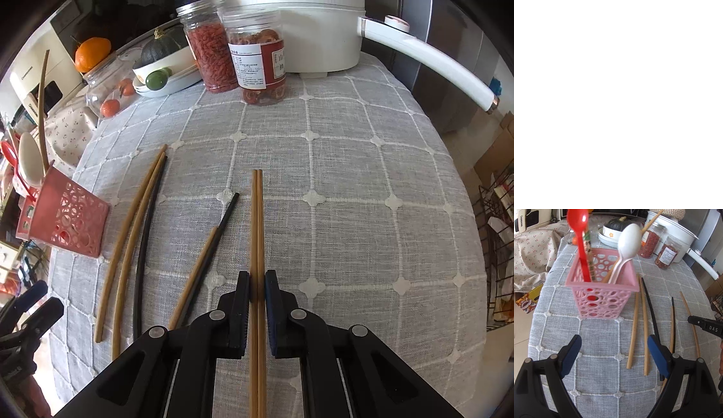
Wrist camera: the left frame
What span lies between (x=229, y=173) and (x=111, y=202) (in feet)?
0.494

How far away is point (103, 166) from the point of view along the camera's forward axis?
0.217m

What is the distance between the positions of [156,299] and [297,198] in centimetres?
14.4

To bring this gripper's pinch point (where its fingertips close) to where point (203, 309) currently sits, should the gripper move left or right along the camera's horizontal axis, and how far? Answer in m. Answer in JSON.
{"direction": "left", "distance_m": 0.042}

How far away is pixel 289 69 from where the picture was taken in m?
0.198

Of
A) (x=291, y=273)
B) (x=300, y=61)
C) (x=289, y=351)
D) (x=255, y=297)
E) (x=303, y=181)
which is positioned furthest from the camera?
(x=300, y=61)

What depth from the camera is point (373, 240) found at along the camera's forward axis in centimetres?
13.2

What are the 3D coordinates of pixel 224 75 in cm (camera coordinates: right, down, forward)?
(-4.5, -19.9, 20.3)

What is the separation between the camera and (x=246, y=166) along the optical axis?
173mm

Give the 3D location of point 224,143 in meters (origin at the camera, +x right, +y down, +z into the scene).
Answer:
(-0.034, -0.085, 0.187)

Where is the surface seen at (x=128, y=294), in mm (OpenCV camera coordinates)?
(-120, 63, 146)

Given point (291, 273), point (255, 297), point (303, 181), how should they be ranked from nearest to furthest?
1. point (255, 297)
2. point (291, 273)
3. point (303, 181)

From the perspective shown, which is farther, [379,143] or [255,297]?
[379,143]

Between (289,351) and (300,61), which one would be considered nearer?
(289,351)

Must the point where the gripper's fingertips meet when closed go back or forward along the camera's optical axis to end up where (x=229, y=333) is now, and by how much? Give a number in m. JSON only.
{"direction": "back", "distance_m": 0.059}

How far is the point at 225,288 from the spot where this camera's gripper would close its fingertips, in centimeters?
2.8

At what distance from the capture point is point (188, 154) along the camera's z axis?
0.624 ft

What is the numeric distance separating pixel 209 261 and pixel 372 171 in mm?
160

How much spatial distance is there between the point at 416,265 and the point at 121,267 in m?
0.262

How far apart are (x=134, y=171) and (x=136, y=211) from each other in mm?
60

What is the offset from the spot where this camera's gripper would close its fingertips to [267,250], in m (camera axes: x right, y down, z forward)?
(0.005, -0.019, 0.015)

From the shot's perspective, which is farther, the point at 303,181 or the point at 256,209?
the point at 303,181

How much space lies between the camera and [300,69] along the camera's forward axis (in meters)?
0.197

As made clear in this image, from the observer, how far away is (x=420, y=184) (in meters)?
0.138

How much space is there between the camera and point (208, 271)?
144mm

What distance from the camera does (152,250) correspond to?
158 mm

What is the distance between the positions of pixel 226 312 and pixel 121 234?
153mm
